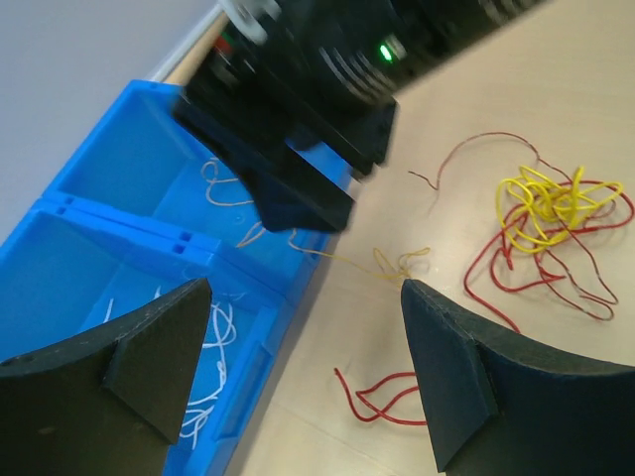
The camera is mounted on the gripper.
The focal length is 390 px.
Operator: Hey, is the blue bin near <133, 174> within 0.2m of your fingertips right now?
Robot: No.
